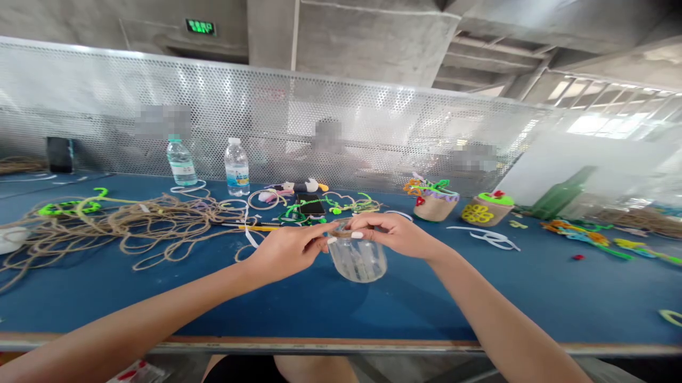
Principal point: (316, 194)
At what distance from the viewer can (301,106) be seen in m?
2.94

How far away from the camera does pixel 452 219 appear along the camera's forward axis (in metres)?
0.56

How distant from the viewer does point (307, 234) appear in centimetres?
20.8

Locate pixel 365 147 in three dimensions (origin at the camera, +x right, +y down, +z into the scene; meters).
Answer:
(0.287, -0.364, 0.987)

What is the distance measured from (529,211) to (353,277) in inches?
38.28

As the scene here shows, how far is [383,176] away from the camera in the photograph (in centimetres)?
85.2

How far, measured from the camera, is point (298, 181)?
793mm

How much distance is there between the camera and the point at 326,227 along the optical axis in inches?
9.11

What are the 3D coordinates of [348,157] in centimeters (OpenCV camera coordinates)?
(18.3, -27.6, 96.6)

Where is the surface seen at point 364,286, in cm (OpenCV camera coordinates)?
(7.6, 19.6, 26.9)

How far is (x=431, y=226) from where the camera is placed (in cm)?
50.5

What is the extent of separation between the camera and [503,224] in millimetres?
581

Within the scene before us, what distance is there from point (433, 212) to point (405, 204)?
0.18 meters

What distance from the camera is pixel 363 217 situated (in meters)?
0.24
